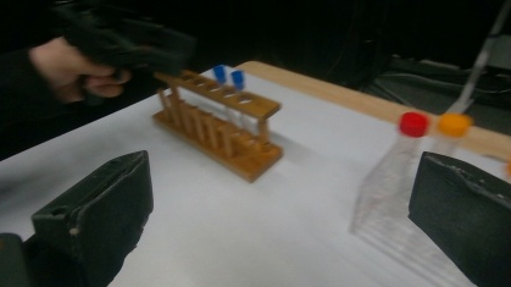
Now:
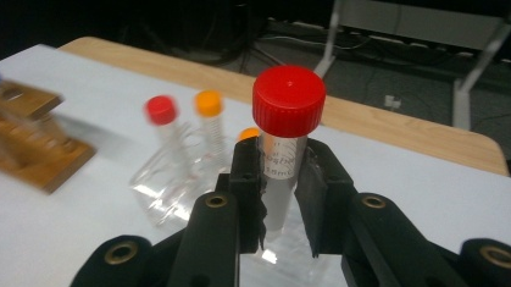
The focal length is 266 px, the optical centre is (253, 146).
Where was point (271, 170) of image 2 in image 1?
out of view
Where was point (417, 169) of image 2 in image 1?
out of view
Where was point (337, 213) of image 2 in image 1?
on the gripper
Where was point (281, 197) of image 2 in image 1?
out of view
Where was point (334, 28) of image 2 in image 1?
[480, 68]
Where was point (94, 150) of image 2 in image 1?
[282, 154]
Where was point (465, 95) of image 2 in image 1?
out of view
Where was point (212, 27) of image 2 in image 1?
[338, 60]
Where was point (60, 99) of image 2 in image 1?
[279, 107]
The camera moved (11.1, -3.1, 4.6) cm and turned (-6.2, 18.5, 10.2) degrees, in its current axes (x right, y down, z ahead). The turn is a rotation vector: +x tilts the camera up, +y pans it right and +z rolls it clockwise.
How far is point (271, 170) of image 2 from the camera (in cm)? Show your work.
Same point in image 1: out of view, so can't triangulate
Depth by eye: about 9.1 cm
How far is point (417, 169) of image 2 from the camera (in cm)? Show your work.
Same point in image 1: out of view, so can't triangulate
Depth by eye: about 30.3 cm
